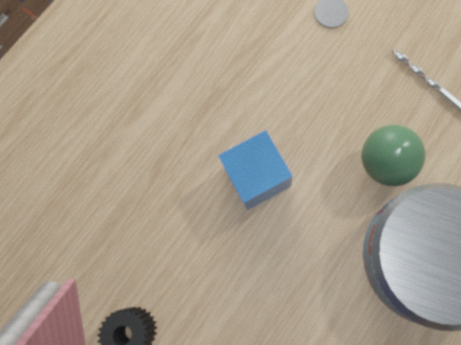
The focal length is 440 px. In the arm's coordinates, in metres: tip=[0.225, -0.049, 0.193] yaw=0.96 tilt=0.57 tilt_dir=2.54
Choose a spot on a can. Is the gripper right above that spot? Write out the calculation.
Can: at (441, 257)
Spot straight below the gripper: (288, 291)
Error right in the picture ≈ 0.086 m
Error up in the picture ≈ 0.022 m
Picture right, in the arm's axes = (cos(yaw), sin(yaw)) = (cos(0.96), sin(0.96)) = (0.574, 0.819)
Picture up, in the arm's axes = (-sin(yaw), cos(yaw)) = (-0.819, 0.574)
Move = error right × picture right + error up × picture up = 0.086 × (0.574, 0.819) + 0.022 × (-0.819, 0.574) = (0.031, 0.083) m
Goal = tip + move = (0.225, -0.049) + (0.031, 0.083) = (0.256, 0.034) m
Length of the move = √(0.031² + 0.083²) = 0.089 m
Lined up (within 0.02 m)? 0.089 ≥ 0.02, so no
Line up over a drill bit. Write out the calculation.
Drill bit: at (440, 89)
Spot straight below the gripper: (288, 291)
Error right in the picture ≈ 0.103 m
Error up in the picture ≈ 0.139 m
Picture right, in the arm's axes = (cos(yaw), sin(yaw)) = (cos(0.96), sin(0.96)) = (0.574, 0.819)
Picture up, in the arm's axes = (-sin(yaw), cos(yaw)) = (-0.819, 0.574)
Move = error right × picture right + error up × picture up = 0.103 × (0.574, 0.819) + 0.139 × (-0.819, 0.574) = (-0.055, 0.164) m
Goal = tip + move = (0.225, -0.049) + (-0.055, 0.164) = (0.170, 0.115) m
Length of the move = √((-0.055)² + 0.164²) = 0.173 m
Already lined up (within 0.02 m)? 0.173 ≥ 0.02, so no
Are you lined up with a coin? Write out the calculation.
Coin: at (331, 12)
Spot straight below the gripper: (288, 291)
Error right in the picture ≈ 0.029 m
Error up in the picture ≈ 0.200 m
Picture right, in the arm's axes = (cos(yaw), sin(yaw)) = (cos(0.96), sin(0.96)) = (0.574, 0.819)
Picture up, in the arm's axes = (-sin(yaw), cos(yaw)) = (-0.819, 0.574)
Move = error right × picture right + error up × picture up = 0.029 × (0.574, 0.819) + 0.200 × (-0.819, 0.574) = (-0.147, 0.139) m
Goal = tip + move = (0.225, -0.049) + (-0.147, 0.139) = (0.078, 0.090) m
Length of the move = √((-0.147)² + 0.139²) = 0.202 m
Lined up (within 0.02 m)? 0.202 ≥ 0.02, so no
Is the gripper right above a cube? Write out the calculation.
Cube: at (256, 170)
Spot straight below the gripper: (288, 291)
Error right in the picture ≈ -0.021 m
Error up in the picture ≈ 0.072 m
Picture right, in the arm's axes = (cos(yaw), sin(yaw)) = (cos(0.96), sin(0.96)) = (0.574, 0.819)
Picture up, in the arm's axes = (-sin(yaw), cos(yaw)) = (-0.819, 0.574)
Move = error right × picture right + error up × picture up = -0.021 × (0.574, 0.819) + 0.072 × (-0.819, 0.574) = (-0.071, 0.024) m
Goal = tip + move = (0.225, -0.049) + (-0.071, 0.024) = (0.154, -0.025) m
Length of the move = √((-0.071)² + 0.024²) = 0.075 m
Lined up (within 0.02 m)? 0.075 ≥ 0.02, so no
